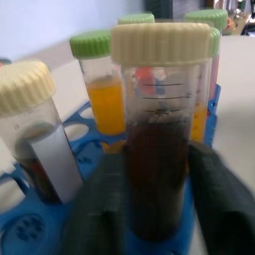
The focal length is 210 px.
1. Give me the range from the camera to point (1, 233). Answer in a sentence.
Along the camera's viewing axis, point (1, 233) is 11.5 centimeters out.
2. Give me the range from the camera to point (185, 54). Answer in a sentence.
Along the camera's viewing axis, point (185, 54) is 6.3 centimeters out.
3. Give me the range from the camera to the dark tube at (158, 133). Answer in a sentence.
Along the camera's viewing axis, the dark tube at (158, 133) is 7.5 centimeters out.
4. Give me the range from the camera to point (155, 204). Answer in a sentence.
Along the camera's viewing axis, point (155, 204) is 8.8 centimeters out.
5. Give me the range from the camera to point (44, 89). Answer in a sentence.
Along the camera's viewing axis, point (44, 89) is 8.8 centimeters out.
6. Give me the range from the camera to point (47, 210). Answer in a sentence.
Along the camera's viewing axis, point (47, 210) is 11.8 centimeters out.
